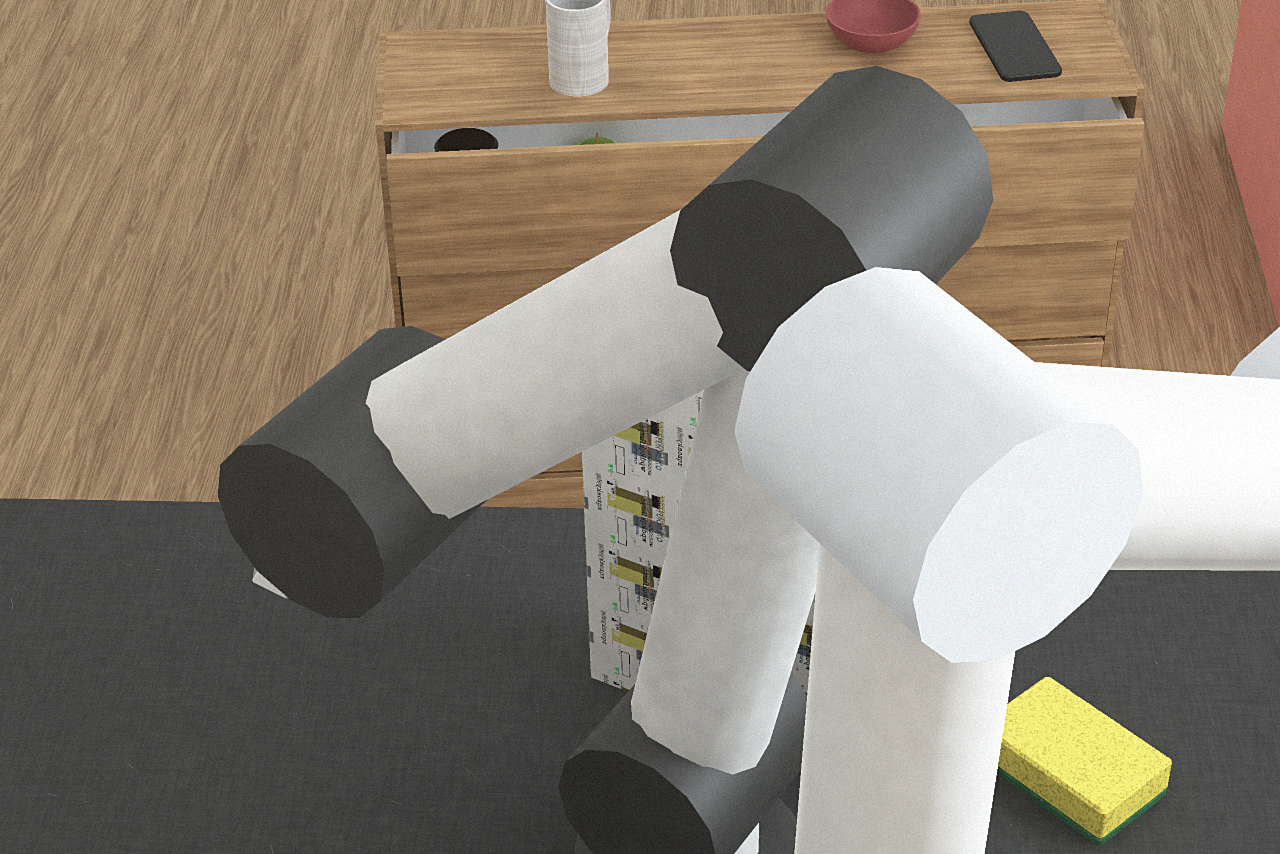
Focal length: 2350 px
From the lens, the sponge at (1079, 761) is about 1.48 m away.
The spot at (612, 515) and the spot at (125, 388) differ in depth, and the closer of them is the spot at (612, 515).
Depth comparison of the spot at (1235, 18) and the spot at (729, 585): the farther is the spot at (1235, 18).
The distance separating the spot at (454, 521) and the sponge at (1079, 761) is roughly 0.49 m.
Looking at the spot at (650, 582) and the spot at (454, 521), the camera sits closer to the spot at (454, 521).
